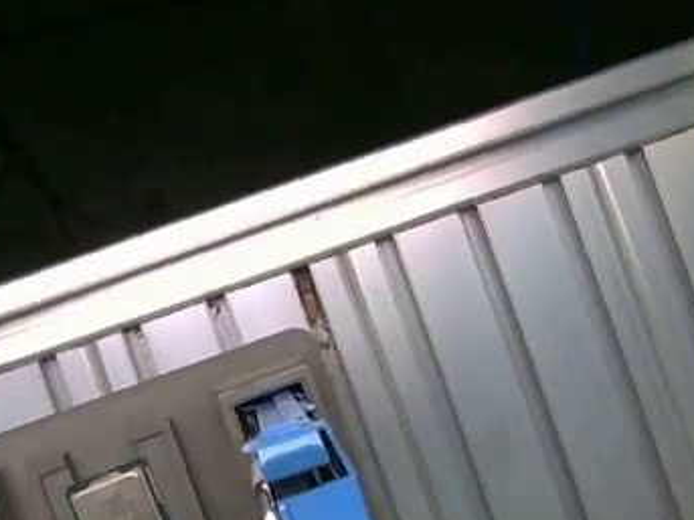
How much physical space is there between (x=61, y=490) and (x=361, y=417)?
13.4 centimetres

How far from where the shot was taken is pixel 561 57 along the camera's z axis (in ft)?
4.14

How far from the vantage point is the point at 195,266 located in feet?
1.16

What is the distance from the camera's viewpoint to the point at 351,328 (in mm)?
359

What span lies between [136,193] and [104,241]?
0.283 ft

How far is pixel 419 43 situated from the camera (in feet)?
4.03

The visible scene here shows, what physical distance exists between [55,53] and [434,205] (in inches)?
37.65

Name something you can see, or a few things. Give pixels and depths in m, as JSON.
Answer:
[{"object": "blue-bracketed disk", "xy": [318, 516], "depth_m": 0.195}]

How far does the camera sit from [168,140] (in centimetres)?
116.8

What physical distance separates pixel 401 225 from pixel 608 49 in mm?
1020

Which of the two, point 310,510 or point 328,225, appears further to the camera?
point 328,225

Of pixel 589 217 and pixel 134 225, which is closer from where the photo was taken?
pixel 589 217

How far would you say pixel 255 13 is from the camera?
1.20 m

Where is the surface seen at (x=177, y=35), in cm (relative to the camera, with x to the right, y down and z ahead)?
(-25.3, -33.3, 117.6)

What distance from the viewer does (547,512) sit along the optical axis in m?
0.36

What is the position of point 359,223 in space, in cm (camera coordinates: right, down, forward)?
(0.4, -1.6, 36.3)

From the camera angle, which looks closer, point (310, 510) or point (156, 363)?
point (310, 510)

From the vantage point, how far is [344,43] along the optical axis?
121.2 centimetres
